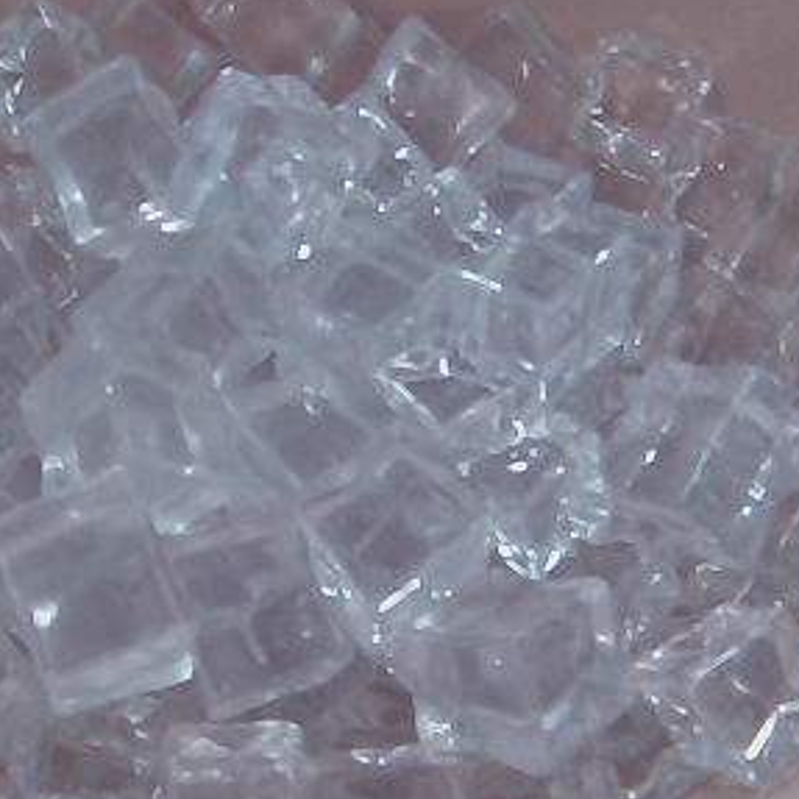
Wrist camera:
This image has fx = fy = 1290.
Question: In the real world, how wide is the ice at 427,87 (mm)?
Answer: 25

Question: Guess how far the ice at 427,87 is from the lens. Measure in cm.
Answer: 23.6

